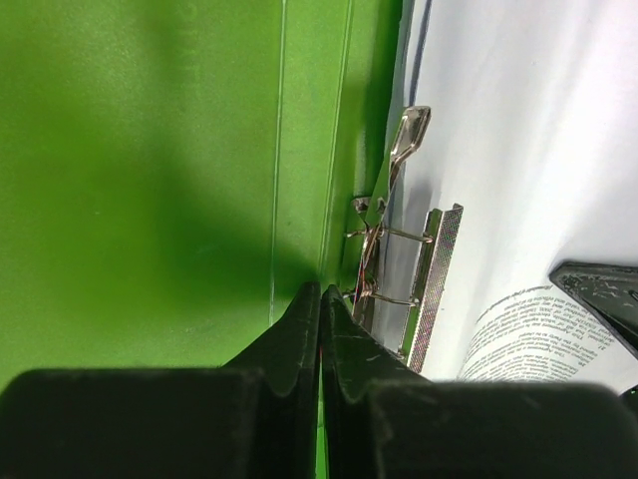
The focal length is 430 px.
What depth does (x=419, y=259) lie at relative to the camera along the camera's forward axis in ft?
0.481

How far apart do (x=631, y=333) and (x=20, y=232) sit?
27.0 centimetres

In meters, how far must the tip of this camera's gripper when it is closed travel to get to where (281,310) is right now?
0.014

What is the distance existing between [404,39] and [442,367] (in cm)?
16.1

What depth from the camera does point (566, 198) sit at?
201 mm

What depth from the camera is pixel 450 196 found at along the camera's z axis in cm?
15.8

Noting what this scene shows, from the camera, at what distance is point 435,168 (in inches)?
5.79

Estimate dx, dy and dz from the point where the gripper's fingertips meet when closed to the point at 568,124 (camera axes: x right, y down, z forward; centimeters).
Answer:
(10.1, -6.6, 2.4)

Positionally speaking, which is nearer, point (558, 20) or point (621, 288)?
point (558, 20)

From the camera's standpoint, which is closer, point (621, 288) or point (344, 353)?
point (344, 353)

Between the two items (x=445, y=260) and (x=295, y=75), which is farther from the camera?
(x=445, y=260)

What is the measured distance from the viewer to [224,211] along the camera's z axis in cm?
12.0

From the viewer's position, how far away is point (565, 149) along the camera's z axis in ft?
0.591

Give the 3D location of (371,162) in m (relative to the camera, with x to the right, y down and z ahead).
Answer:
(0.017, -0.024, 0.137)

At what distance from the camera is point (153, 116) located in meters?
0.099

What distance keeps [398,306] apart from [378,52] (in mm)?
87

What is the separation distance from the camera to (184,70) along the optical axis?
9.8 centimetres

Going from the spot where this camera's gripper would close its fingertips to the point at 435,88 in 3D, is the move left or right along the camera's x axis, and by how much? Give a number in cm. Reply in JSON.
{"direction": "right", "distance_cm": 3.6}

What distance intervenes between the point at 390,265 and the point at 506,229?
68mm

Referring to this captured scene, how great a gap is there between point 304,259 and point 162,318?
0.047 metres

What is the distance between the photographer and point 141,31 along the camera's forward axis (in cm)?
9.0

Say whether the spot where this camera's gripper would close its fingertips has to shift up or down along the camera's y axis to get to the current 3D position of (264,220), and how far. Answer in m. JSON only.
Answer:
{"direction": "up", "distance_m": 0.025}

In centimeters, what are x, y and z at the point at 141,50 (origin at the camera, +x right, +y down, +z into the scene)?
(-3.8, -4.1, 9.2)

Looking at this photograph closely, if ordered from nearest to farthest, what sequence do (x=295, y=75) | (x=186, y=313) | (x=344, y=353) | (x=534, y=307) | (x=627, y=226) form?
(x=344, y=353) < (x=295, y=75) < (x=186, y=313) < (x=627, y=226) < (x=534, y=307)

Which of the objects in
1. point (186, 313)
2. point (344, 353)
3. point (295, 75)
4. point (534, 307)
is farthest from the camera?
point (534, 307)

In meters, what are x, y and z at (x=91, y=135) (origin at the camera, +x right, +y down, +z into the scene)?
(-0.050, -0.023, 0.094)
